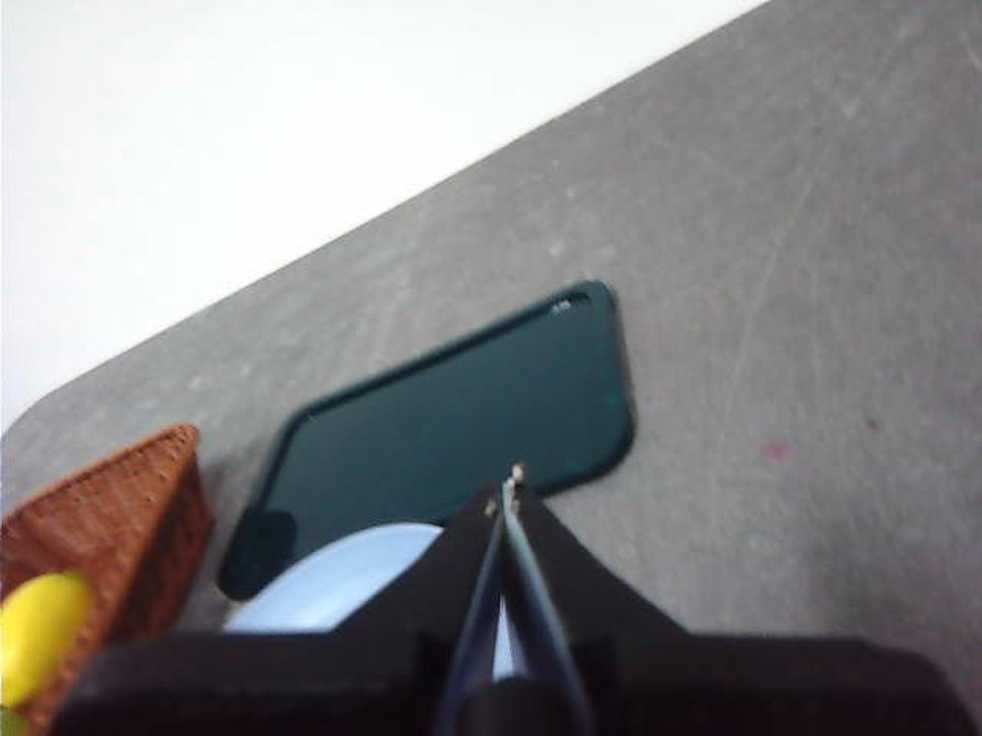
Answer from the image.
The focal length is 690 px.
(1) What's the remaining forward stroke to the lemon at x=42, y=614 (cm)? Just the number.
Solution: 21.1
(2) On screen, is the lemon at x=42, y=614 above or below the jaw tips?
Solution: below
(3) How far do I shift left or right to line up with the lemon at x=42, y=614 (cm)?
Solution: 26.2 to the left
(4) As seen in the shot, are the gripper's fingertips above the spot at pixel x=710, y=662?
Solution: yes
